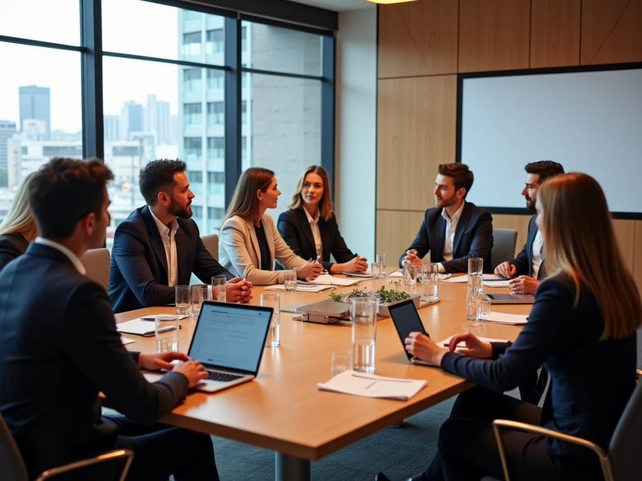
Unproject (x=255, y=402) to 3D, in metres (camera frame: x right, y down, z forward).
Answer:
(-0.19, 0.46, 2.08)

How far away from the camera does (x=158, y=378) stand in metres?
2.28

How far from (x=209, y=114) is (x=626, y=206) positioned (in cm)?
426

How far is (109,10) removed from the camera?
20.6ft

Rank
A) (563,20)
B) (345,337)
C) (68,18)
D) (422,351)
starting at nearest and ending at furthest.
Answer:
(422,351), (345,337), (68,18), (563,20)

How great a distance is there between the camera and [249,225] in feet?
15.4

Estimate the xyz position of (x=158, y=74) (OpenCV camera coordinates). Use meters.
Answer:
(-1.55, -1.59, 6.94)

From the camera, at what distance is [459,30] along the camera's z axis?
7.74 m

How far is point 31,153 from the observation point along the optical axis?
19.4 feet

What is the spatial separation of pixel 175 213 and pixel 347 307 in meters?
1.19

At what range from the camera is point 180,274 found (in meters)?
3.99

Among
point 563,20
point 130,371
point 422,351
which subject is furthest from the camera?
point 563,20

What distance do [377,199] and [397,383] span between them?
20.7 feet

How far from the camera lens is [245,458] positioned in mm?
3693

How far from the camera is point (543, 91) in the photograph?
7.32 meters

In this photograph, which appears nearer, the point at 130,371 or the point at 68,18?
the point at 130,371

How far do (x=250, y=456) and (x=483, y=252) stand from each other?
227 centimetres

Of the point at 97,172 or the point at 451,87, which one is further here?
the point at 451,87

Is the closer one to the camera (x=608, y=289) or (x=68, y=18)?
(x=608, y=289)

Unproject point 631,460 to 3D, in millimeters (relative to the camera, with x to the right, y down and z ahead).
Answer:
(884, 627, 2070)

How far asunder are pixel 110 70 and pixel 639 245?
5.19 m

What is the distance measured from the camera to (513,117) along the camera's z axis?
7.52m

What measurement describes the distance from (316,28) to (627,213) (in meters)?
3.98
